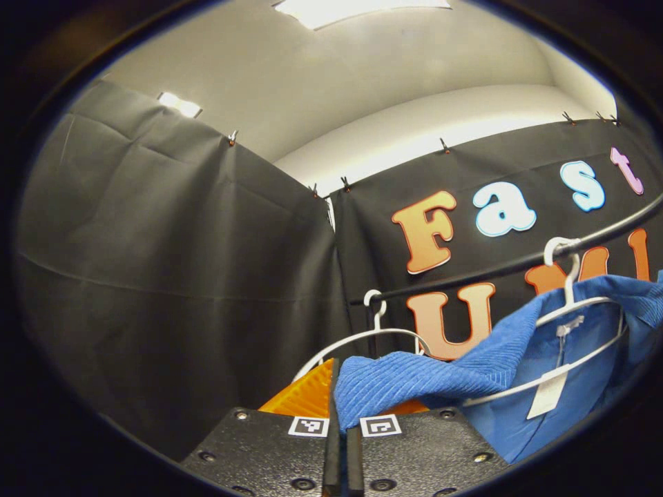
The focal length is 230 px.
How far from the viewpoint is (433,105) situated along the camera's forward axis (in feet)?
5.167

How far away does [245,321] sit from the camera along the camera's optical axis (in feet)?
1.697

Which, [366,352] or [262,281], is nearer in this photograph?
[262,281]

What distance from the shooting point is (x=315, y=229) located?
3.221 feet

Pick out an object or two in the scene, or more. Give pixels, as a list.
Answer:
- dark rail [514,264]
- blue garment [430,376]
- white hanger [569,295]

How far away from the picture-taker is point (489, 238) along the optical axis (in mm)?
600

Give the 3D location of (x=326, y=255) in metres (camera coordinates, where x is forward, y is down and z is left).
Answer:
(0.967, 0.033, 0.023)

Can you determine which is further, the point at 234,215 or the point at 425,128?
the point at 425,128

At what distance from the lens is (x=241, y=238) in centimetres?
61.8

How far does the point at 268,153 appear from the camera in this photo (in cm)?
229.3

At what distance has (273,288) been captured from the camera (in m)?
0.648

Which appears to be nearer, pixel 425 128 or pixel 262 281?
pixel 262 281

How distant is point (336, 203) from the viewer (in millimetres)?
1131

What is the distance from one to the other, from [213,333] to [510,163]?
115.8cm

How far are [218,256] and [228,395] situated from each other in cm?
40.2

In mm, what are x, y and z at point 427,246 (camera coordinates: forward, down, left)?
(749, -8, -350)

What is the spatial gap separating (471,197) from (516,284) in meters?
0.398

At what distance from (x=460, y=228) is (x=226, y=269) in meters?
0.764
